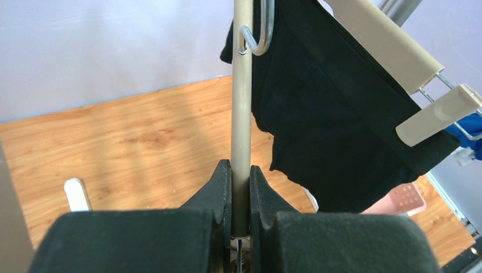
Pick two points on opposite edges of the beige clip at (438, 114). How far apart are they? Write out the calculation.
Actual size: about 2.0 cm
Edge pixels: (431, 103), (446, 126)
Apparent size = sqrt((446 - 431)^2 + (126 - 103)^2) = 27 px
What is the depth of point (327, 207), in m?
0.324
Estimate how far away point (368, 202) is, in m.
0.265
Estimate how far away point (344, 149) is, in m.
0.273
